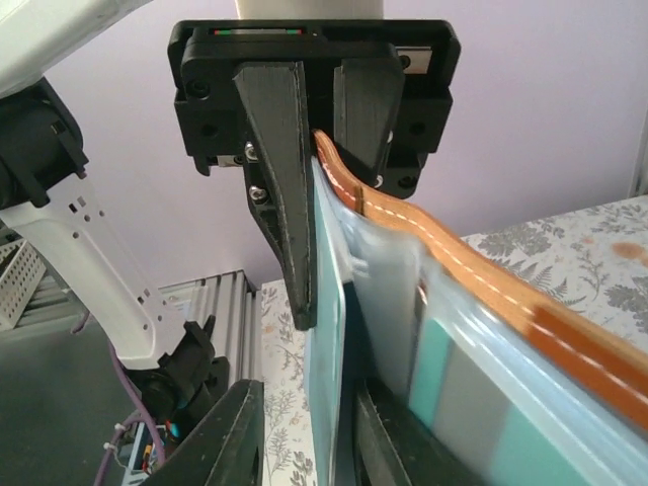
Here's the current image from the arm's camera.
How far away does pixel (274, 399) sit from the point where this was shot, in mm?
550

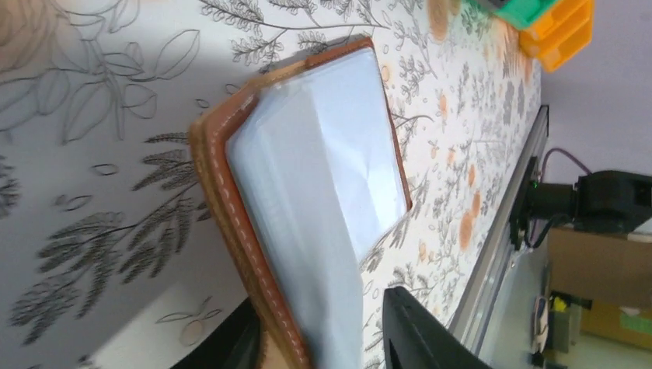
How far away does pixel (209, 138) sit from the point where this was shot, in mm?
70

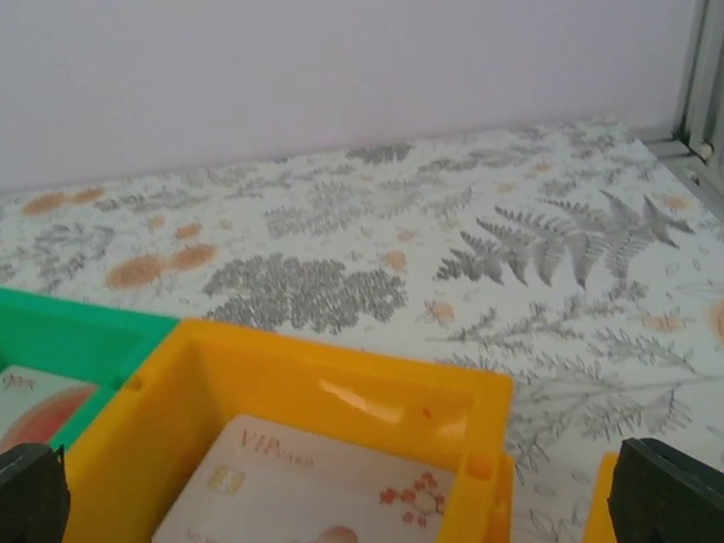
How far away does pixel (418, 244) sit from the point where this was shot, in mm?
381

